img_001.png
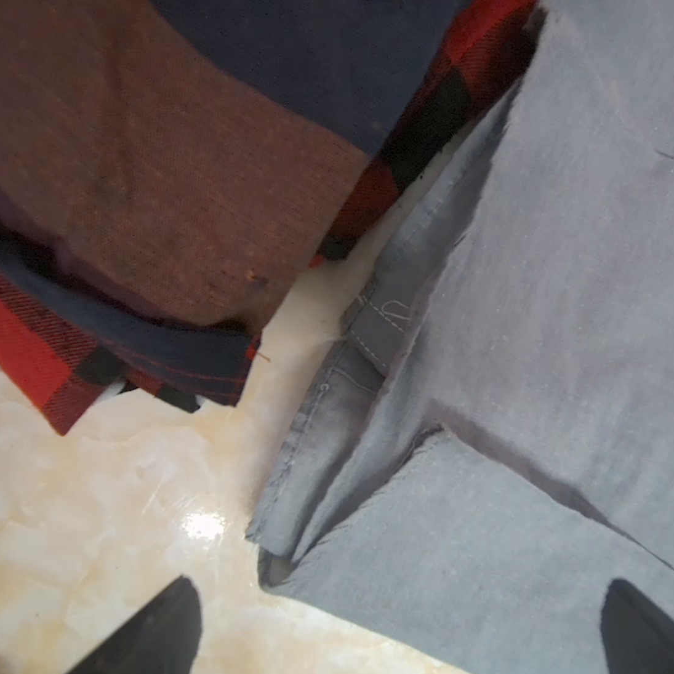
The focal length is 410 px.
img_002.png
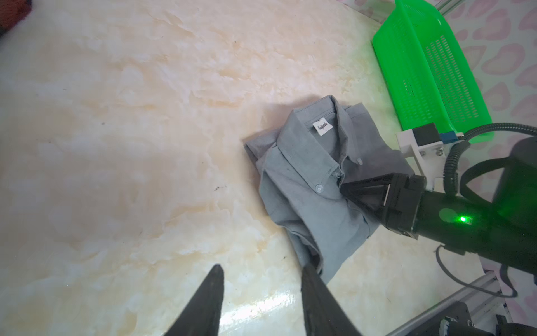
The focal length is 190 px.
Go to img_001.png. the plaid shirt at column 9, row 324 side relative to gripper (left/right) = Left.
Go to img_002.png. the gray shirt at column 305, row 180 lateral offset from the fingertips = Right: 7 cm.
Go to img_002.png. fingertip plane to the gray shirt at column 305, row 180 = 18 cm.
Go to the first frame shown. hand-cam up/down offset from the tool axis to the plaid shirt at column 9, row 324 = Up: 4 cm.
